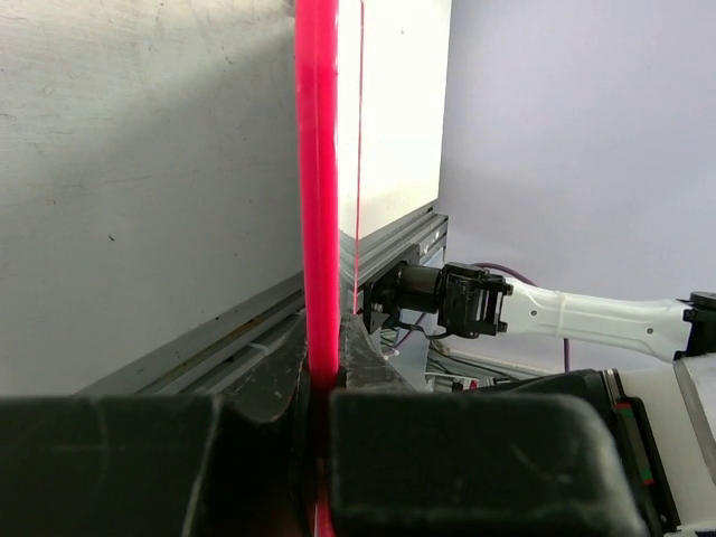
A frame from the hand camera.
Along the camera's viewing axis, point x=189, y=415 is 3.6 cm out.
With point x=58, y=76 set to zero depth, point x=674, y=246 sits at 52.9 cm.
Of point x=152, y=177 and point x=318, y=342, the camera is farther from point x=152, y=177.
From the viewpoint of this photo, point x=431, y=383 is 97.4 cm away.
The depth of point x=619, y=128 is 68.4 cm.
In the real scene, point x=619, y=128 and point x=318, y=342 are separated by 77.5 cm, point to point.
